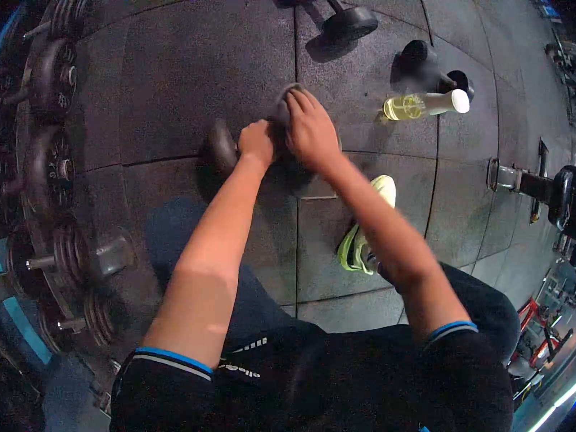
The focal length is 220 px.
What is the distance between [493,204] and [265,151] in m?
1.111

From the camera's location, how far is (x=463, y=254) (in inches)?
31.88

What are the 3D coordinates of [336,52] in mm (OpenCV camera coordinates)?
(136, -453, 485)

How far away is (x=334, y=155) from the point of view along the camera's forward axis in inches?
14.09

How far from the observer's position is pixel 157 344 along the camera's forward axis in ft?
0.533

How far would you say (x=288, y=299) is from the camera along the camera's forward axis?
0.704 metres

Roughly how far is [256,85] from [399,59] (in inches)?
17.97

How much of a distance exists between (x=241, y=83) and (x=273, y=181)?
0.278 meters

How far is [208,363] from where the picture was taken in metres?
0.177

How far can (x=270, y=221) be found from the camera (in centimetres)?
61.9

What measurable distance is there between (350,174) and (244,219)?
0.601ft

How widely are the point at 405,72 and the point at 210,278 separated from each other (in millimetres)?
740

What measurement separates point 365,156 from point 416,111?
20.8 centimetres

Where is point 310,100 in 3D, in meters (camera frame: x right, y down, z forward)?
(0.042, -0.213, 0.373)

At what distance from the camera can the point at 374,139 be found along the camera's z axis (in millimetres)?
582

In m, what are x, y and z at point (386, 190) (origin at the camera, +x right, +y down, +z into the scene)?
(0.275, -0.072, 0.576)

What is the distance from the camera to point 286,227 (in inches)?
24.93

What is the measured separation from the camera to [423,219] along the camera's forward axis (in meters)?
0.698
